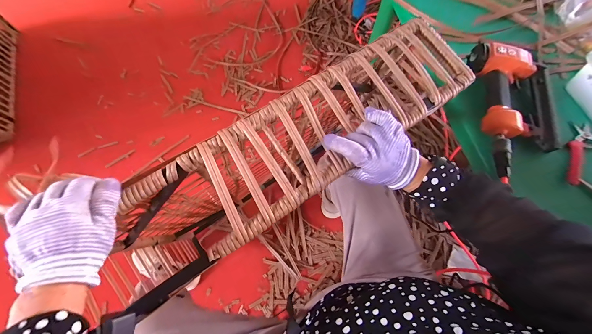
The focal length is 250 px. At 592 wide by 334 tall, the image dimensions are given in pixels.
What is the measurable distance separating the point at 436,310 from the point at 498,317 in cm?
5.5

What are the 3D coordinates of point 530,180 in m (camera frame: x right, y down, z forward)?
(0.442, 0.025, 0.472)

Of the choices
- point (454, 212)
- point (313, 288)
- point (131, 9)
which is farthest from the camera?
point (131, 9)

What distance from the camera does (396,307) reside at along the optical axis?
0.853 feet

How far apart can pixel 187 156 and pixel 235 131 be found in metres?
0.066

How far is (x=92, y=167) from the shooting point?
936 mm

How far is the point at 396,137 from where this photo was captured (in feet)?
1.037

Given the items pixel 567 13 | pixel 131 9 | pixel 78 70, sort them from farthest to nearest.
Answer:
pixel 131 9, pixel 78 70, pixel 567 13

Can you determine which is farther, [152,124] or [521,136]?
[152,124]

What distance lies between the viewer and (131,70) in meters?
1.175

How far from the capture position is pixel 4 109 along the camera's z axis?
1.010 meters

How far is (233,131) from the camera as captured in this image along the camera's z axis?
32.3cm

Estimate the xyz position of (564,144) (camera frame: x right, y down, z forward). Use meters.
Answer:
(0.492, -0.040, 0.459)

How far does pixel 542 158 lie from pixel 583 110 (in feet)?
0.506

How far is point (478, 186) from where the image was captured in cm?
32.2

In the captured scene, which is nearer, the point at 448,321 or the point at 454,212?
the point at 448,321

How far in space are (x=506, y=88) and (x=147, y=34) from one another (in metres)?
1.489

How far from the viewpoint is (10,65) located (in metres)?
1.120

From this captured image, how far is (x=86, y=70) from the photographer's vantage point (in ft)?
3.825

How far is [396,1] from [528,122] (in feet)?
1.412

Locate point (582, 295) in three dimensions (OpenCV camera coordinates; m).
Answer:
(0.256, 0.115, 0.223)

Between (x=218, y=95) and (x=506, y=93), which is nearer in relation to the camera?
(x=506, y=93)

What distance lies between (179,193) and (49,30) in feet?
4.909
